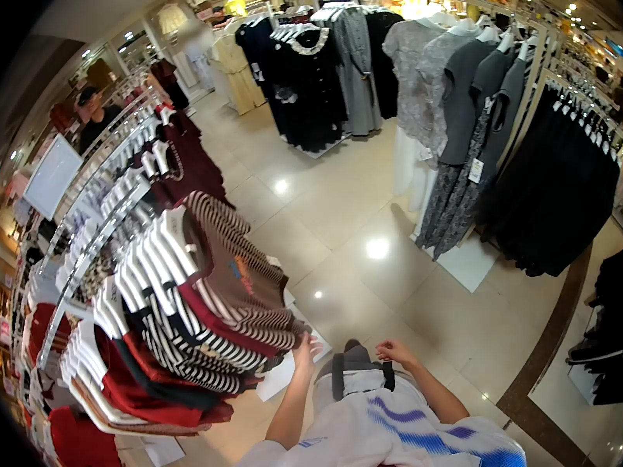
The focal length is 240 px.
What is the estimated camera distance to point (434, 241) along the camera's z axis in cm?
137.6

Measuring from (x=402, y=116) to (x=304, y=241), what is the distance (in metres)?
1.169

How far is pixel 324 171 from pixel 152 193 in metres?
1.786

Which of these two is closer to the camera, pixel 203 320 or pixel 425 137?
pixel 203 320

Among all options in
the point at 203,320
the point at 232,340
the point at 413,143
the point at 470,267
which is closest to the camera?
the point at 203,320

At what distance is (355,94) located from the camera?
1.840 m

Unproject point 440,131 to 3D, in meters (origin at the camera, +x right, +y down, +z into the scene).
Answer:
(0.502, -0.411, 0.786)

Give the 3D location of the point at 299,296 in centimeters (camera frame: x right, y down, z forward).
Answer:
(-9.2, 44.6, 166.3)

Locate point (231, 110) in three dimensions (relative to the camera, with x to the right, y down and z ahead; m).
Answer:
(-1.297, -1.919, 3.263)

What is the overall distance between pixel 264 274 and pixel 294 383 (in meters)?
0.422

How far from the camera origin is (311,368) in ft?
1.762

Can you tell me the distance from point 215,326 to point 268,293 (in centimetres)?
39.2

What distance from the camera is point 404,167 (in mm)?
1444

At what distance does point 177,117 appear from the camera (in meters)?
1.022

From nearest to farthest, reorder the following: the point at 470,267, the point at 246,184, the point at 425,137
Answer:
1. the point at 425,137
2. the point at 470,267
3. the point at 246,184

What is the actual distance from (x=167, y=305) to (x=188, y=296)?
0.185 ft

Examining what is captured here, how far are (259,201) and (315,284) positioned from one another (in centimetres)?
106.6

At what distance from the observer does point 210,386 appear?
43.0cm

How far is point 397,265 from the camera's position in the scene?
1521 millimetres

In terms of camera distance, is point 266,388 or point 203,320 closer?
point 203,320

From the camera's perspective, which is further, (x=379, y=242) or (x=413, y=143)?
(x=379, y=242)

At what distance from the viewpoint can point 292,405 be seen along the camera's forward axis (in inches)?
17.29

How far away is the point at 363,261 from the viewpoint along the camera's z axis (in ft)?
5.390
